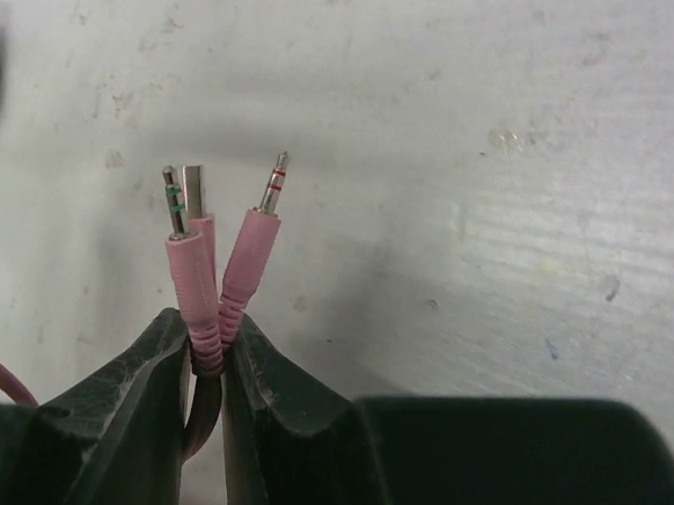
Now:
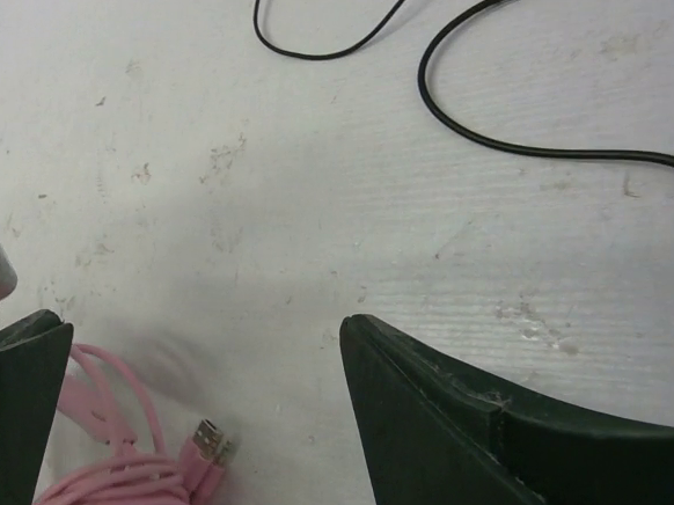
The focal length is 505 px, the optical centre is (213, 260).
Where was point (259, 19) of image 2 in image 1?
out of view
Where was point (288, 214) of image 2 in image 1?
out of view
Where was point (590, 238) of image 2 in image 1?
out of view
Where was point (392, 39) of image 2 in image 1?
out of view
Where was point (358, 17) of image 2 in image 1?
out of view
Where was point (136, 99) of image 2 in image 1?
out of view
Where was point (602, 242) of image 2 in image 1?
out of view
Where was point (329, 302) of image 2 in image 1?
[516, 67]
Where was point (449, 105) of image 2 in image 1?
out of view
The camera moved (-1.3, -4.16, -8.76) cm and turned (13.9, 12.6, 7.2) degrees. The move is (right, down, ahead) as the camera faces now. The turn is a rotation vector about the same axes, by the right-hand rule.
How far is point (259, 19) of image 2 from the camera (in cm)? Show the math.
In image 1: out of view, so can't triangulate
Depth by eye ≈ 30.5 cm
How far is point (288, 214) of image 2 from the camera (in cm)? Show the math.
In image 1: out of view, so can't triangulate
Depth by eye ≈ 25.7 cm
